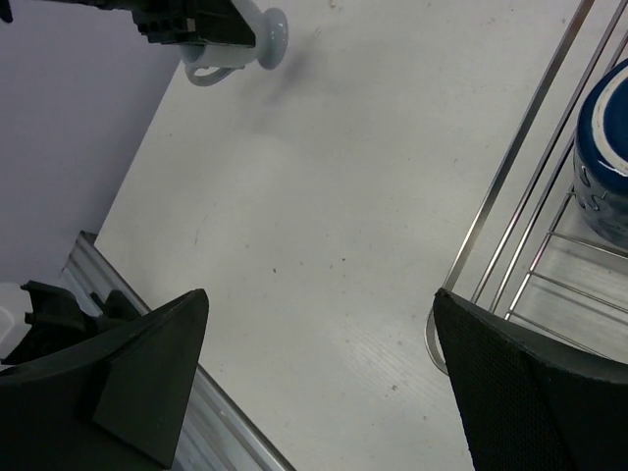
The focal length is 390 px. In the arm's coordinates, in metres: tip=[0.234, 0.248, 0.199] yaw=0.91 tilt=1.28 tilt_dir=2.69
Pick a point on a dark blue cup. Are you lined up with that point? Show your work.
Dark blue cup: pixel (603, 167)
Going straight down, the gripper lands at: (461, 331)
Error right in the picture ≈ 0.102 m
Error up in the picture ≈ 0.056 m
Picture right, in the arm's axes = (cos(yaw), sin(yaw)) = (cos(0.91), sin(0.91)) = (0.614, 0.790)
Picture up, in the arm's axes = (-sin(yaw), cos(yaw)) = (-0.790, 0.614)
Move = error right * picture right + error up * picture up = 0.102 * (0.614, 0.790) + 0.056 * (-0.790, 0.614) = (0.018, 0.115) m
Goal = tip + move = (0.234, 0.248) + (0.018, 0.115) = (0.252, 0.363) m
Length of the move = sqrt(0.018^2 + 0.115^2) = 0.116 m
Lined up (within 0.02 m)? 0.116 >= 0.02, so no
